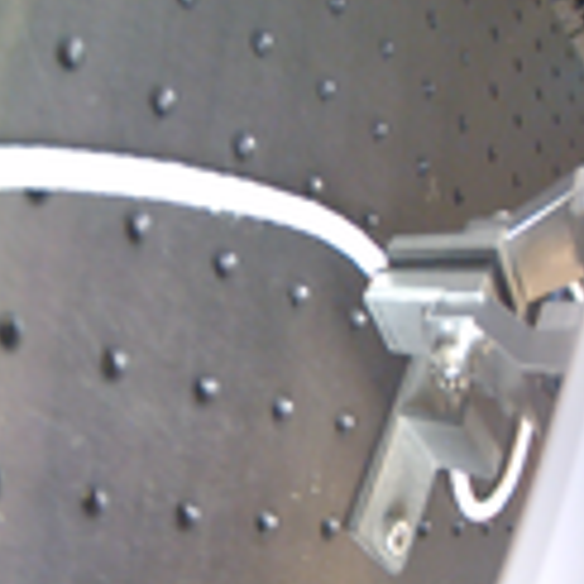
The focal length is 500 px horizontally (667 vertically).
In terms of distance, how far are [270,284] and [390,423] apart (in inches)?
2.36

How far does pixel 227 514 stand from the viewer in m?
0.129

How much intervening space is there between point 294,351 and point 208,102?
0.058 metres

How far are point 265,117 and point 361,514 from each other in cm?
9.8

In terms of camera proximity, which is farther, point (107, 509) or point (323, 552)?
point (323, 552)

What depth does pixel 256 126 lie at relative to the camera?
137 mm

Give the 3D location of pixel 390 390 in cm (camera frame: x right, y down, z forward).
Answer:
(3.4, 2.5, 16.9)

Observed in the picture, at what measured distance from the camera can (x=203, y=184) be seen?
123mm

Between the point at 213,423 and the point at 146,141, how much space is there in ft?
0.185

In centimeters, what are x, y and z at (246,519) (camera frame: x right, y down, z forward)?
(-1.2, 4.7, 13.3)

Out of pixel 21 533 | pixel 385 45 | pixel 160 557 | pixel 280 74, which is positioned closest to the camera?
pixel 21 533

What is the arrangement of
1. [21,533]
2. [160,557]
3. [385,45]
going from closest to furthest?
1. [21,533]
2. [160,557]
3. [385,45]

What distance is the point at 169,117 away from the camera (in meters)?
0.122

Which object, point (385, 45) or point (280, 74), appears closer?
point (280, 74)

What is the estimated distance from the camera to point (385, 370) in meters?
0.167

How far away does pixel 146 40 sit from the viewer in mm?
117

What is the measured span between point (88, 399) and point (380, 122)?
0.384 ft

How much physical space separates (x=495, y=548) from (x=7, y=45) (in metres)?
0.240

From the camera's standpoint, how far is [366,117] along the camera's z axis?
0.540ft

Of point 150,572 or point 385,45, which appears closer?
point 150,572

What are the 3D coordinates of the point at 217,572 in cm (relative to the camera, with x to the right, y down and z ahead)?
(-2.0, 5.7, 12.7)

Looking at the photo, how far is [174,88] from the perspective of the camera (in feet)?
0.401

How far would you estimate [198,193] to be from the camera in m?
0.122
